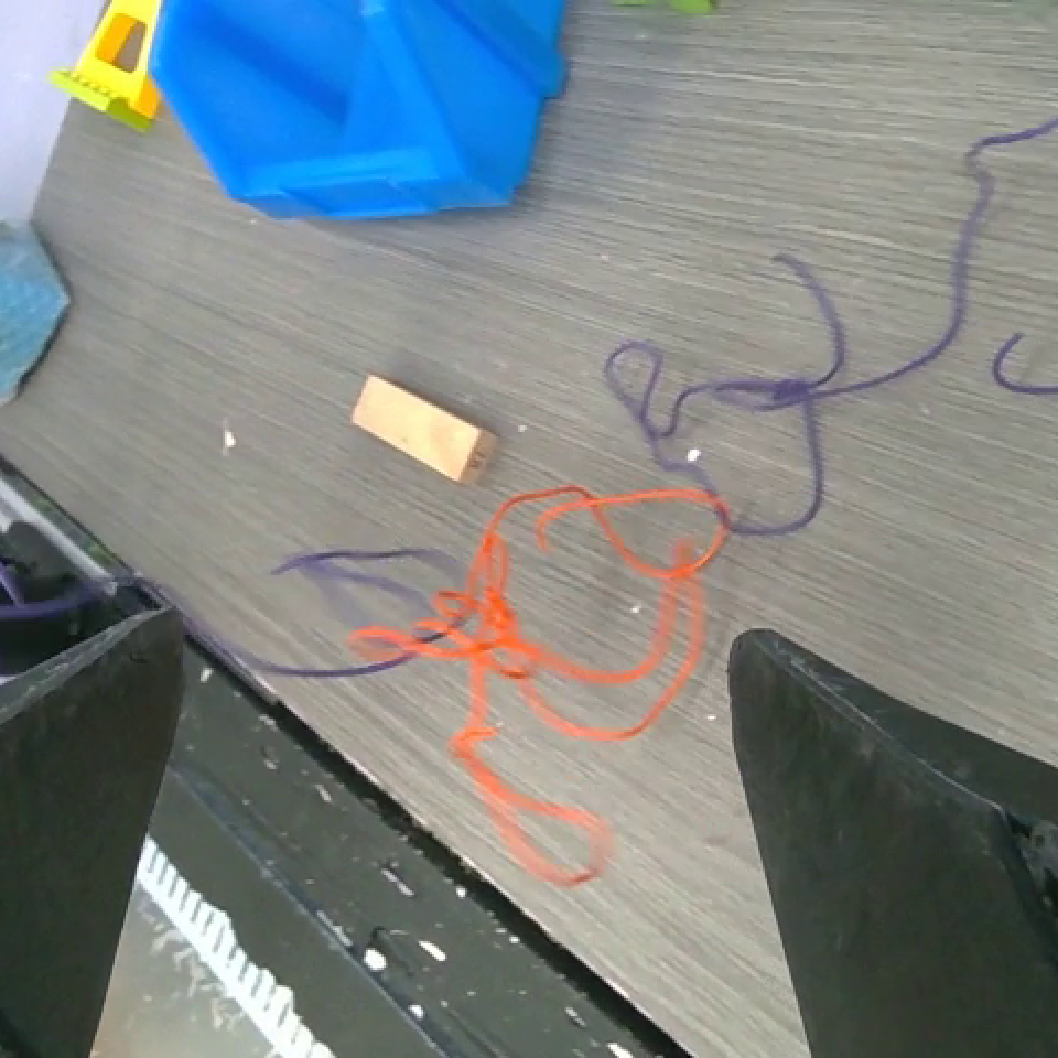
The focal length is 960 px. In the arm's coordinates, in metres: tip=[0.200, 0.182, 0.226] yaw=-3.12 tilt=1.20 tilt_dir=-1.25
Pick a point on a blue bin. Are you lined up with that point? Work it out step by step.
Blue bin: pixel (358, 104)
Going straight down, the gripper lands at: (853, 695)
Error right in the picture ≈ -0.222 m
Error up in the picture ≈ 0.312 m
Picture right, in the arm's axes = (cos(yaw), sin(yaw)) = (cos(-3.12), sin(-3.12)) = (-1.000, -0.022)
Picture up, in the arm's axes = (-sin(yaw), cos(yaw)) = (0.022, -1.000)
Move = error right · picture right + error up · picture up = -0.222 · (-1.000, -0.022) + 0.312 · (0.022, -1.000) = (0.229, -0.307) m
New position = tip + move = (0.200, 0.182) + (0.229, -0.307) = (0.429, -0.125) m
Distance to move = √(0.229² + (-0.307)²) = 0.383 m
Lined up (within 0.02 m)? 0.383 ≥ 0.02, so no
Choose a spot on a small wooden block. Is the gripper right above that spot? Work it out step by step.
Small wooden block: pixel (455, 446)
Going straight down, the gripper lands at: (853, 695)
Error right in the picture ≈ -0.153 m
Error up in the picture ≈ 0.109 m
Picture right, in the arm's axes = (cos(yaw), sin(yaw)) = (cos(-3.12), sin(-3.12)) = (-1.000, -0.022)
Picture up, in the arm's axes = (-sin(yaw), cos(yaw)) = (0.022, -1.000)
Move = error right · picture right + error up · picture up = -0.153 · (-1.000, -0.022) + 0.109 · (0.022, -1.000) = (0.155, -0.106) m
New position = tip + move = (0.200, 0.182) + (0.155, -0.106) = (0.355, 0.076) m
Distance to move = √(0.155² + (-0.106)²) = 0.188 m
Lined up (within 0.02 m)? 0.188 ≥ 0.02, so no
